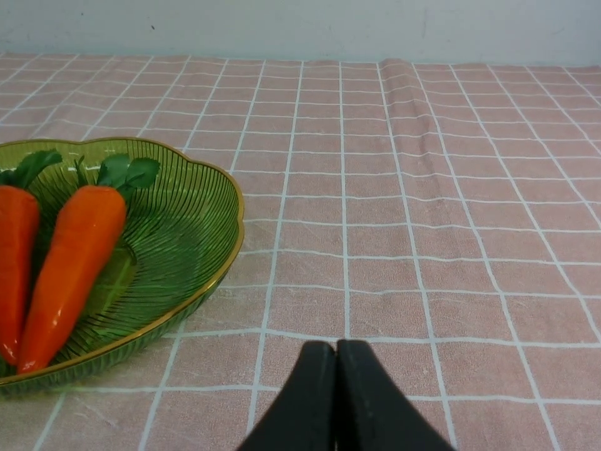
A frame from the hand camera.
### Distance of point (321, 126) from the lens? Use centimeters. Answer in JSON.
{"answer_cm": 57.7}

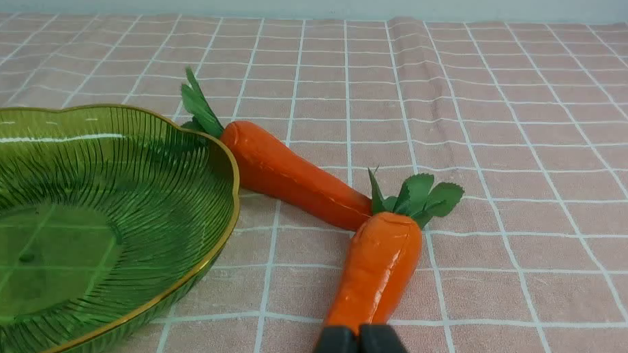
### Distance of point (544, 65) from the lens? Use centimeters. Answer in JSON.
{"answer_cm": 62.9}

